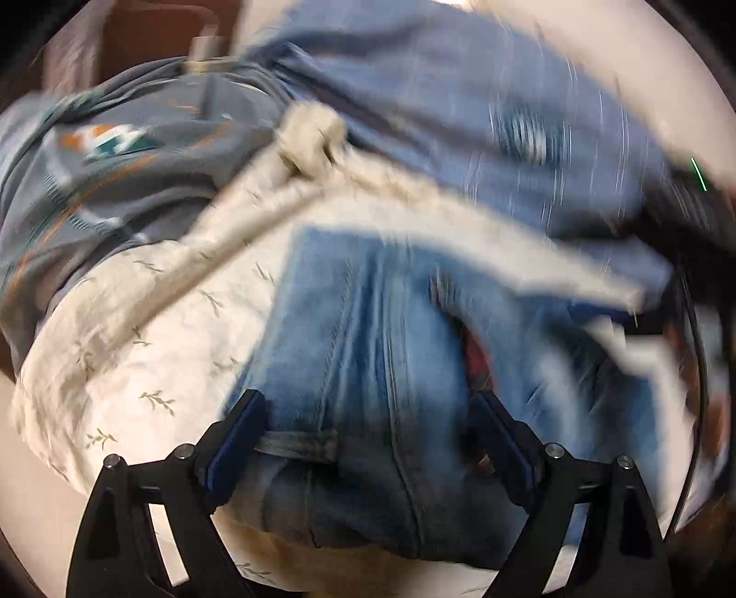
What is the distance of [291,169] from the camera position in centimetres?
30.3

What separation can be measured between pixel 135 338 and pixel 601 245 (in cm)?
70.1

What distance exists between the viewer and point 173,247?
18.3cm

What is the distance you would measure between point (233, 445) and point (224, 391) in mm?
85

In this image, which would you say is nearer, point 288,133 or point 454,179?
point 288,133

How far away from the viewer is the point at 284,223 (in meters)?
0.265

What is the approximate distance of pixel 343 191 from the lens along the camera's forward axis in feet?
1.128

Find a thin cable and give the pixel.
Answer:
(693, 322)

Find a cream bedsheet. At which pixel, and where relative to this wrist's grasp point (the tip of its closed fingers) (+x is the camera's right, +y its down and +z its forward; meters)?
(152, 367), offset (-0.138, -0.001, 0.011)

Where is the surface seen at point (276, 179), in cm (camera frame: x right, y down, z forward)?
(-10.2, -15.5, 28.3)

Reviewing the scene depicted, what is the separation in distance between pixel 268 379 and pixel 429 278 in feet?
0.373

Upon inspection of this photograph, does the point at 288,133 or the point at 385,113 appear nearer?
the point at 288,133

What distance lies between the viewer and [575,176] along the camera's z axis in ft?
1.262

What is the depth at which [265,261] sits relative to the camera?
226 mm

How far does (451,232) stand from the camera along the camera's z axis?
346mm

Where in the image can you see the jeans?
[368, 330]

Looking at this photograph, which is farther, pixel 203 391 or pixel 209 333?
pixel 209 333

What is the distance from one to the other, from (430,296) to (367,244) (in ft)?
0.185

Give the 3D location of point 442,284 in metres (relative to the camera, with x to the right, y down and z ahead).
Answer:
(0.048, -0.020, 0.175)

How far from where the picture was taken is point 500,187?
41.4cm

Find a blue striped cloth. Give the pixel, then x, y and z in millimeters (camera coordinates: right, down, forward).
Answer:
(460,115), at (158, -337, 368)
